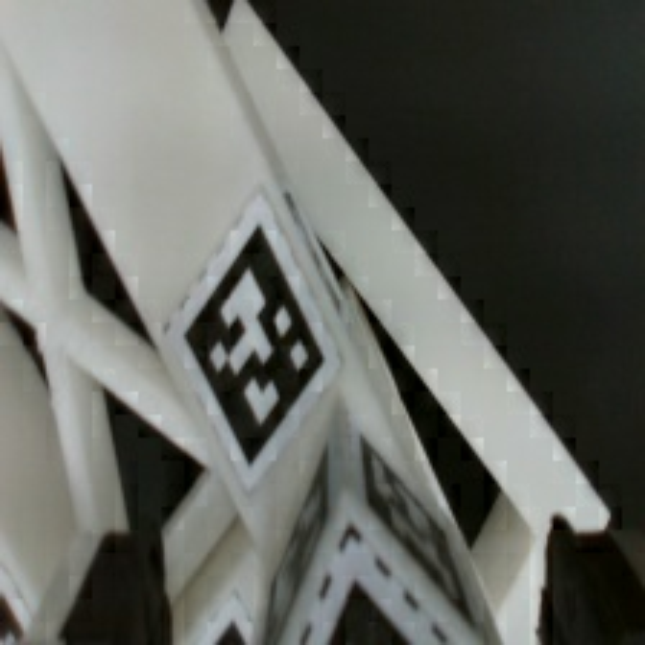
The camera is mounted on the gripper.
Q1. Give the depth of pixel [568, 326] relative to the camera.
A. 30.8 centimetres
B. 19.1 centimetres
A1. B

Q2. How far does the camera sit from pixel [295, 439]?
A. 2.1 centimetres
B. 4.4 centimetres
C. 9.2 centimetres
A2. C

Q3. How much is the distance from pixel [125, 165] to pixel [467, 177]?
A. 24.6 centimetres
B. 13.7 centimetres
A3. B

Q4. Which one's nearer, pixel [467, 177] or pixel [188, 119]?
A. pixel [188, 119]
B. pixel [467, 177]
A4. A

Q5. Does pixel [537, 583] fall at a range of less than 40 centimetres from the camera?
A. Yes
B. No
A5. A

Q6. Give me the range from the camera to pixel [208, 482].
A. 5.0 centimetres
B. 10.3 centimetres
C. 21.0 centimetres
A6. B

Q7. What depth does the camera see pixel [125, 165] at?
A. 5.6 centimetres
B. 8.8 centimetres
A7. B

